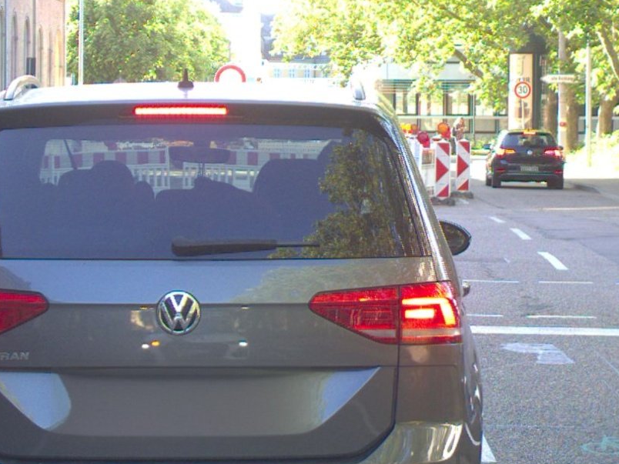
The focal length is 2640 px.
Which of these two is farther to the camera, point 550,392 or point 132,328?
point 550,392

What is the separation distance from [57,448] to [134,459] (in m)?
0.21

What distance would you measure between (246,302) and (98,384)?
0.47 m

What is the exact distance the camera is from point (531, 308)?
20.6 meters

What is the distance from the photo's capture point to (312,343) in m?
7.29

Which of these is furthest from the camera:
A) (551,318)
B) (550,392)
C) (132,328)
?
(551,318)

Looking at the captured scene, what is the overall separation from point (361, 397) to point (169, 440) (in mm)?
544

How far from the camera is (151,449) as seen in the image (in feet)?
23.9

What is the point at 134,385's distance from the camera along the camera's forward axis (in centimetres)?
728

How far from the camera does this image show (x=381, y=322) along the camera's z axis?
7.34 metres

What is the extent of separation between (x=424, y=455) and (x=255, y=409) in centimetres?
48

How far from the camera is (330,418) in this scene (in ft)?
24.1

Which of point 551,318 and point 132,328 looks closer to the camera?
point 132,328

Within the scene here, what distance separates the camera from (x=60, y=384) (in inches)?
287

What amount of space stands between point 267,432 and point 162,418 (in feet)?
0.99

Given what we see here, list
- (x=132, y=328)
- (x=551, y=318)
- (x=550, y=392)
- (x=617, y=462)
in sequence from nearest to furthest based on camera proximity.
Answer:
(x=132, y=328) < (x=617, y=462) < (x=550, y=392) < (x=551, y=318)

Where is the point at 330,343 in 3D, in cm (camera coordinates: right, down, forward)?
(6, 31, 730)

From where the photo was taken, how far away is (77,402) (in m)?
7.31

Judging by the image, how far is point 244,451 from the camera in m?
7.26

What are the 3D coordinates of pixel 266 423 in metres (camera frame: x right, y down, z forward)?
(-0.12, 0.52, 7.31)

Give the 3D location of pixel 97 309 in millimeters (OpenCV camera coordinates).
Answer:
(-585, 214, 7285)

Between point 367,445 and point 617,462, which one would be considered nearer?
point 367,445

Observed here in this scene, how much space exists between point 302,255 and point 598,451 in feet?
16.6
